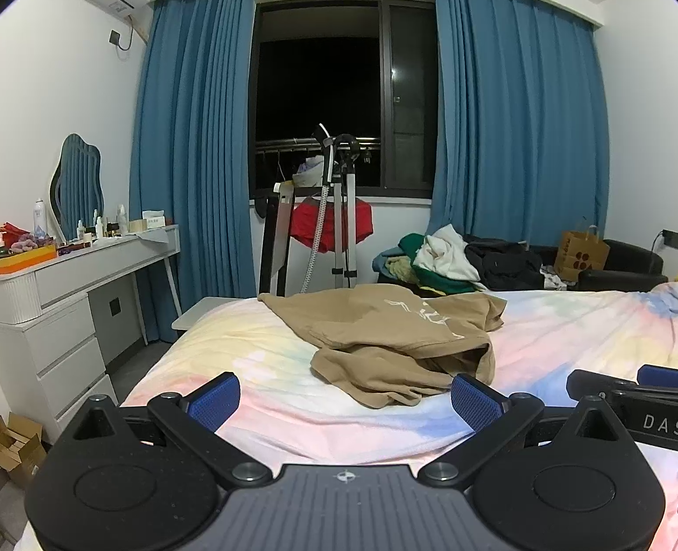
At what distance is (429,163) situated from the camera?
6.425 feet

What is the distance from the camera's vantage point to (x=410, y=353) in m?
0.44

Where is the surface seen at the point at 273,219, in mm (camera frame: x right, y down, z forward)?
(-225, -194, 1112)

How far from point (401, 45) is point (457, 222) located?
1.24 meters

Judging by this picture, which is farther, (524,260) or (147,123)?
(147,123)

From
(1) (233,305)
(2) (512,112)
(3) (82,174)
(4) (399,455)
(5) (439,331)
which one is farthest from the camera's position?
(2) (512,112)

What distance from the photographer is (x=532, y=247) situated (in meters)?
1.84

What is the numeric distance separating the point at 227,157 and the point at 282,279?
90.0cm

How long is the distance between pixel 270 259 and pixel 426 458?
3.096ft

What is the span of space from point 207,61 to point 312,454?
227.4 centimetres

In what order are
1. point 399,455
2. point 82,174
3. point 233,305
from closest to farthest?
point 399,455
point 233,305
point 82,174

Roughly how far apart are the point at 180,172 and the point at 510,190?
206.9 centimetres

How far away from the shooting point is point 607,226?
1.79m

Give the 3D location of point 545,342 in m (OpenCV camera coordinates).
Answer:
(0.401, 0.124, 0.538)

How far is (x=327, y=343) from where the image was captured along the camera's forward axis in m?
0.51

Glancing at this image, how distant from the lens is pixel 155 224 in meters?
1.73

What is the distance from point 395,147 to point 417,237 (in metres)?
0.68

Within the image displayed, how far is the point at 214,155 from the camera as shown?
5.984 feet

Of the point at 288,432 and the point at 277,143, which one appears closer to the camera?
the point at 288,432

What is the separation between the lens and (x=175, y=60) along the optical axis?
1685mm

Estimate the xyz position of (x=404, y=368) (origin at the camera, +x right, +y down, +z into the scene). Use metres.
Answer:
(0.089, 0.125, 0.426)

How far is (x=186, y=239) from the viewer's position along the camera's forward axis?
193.7cm

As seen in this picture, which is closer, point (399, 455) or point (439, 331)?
point (399, 455)
